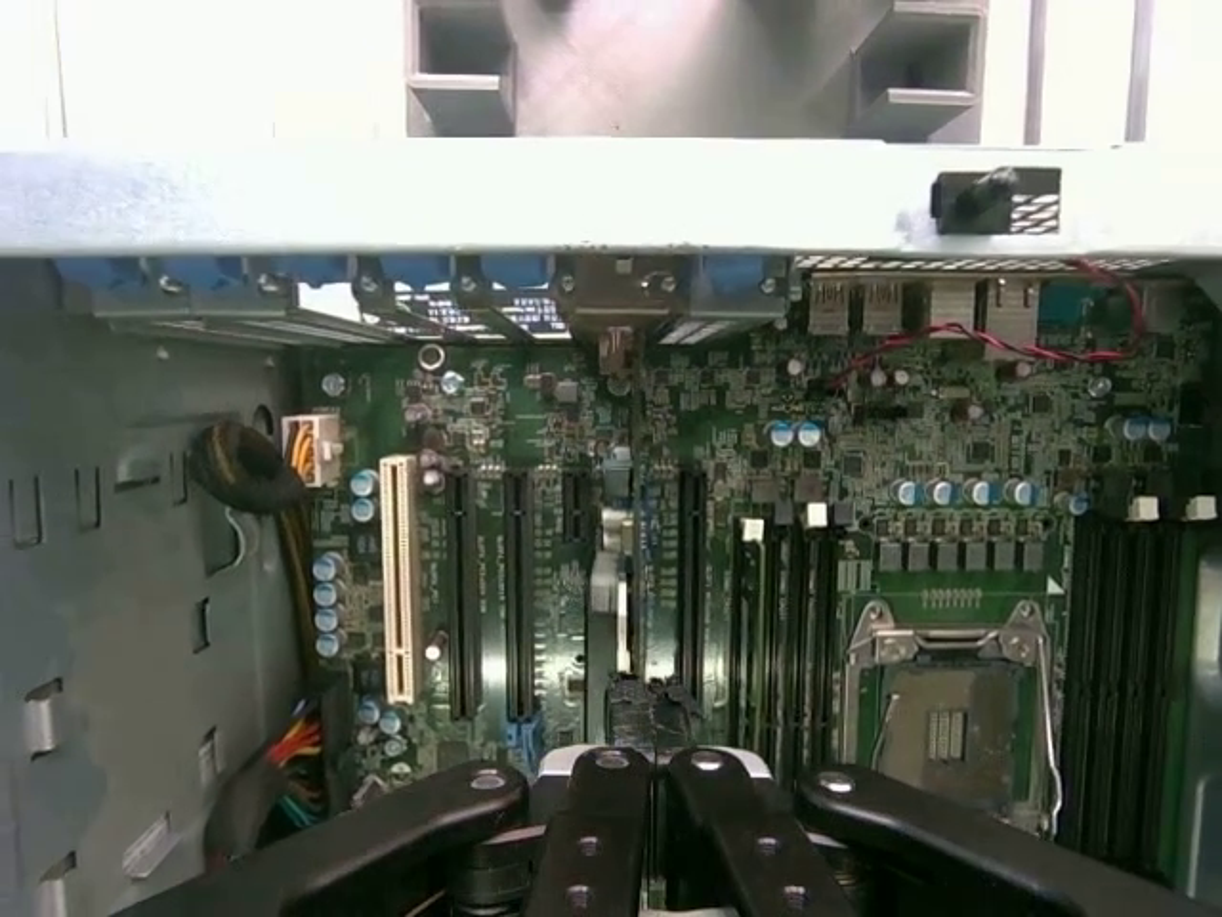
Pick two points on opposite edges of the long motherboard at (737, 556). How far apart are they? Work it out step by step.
True size: about 30.6 cm
Opposite edges: (319, 556), (1177, 556)
Size in pixels = 1177 - 319 = 858 px
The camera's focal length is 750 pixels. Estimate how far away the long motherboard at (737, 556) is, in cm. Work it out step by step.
Depth = focal length * true size / size in pixels = 750 * 30.6 / 858 = 26.7 cm
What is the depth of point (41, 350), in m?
0.149
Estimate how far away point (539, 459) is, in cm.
26.6
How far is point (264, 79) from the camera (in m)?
0.269
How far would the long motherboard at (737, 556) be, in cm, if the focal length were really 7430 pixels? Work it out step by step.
Depth = focal length * true size / size in pixels = 7430 * 30.6 / 858 = 265.0 cm
